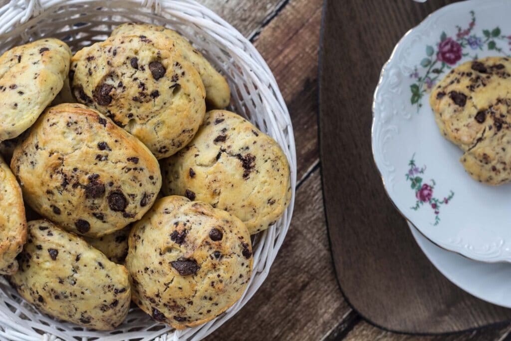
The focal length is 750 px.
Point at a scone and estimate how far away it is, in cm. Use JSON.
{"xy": [85, 171], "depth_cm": 40.4}
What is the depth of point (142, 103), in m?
0.420
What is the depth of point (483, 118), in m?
0.513
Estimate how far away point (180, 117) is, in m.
0.424
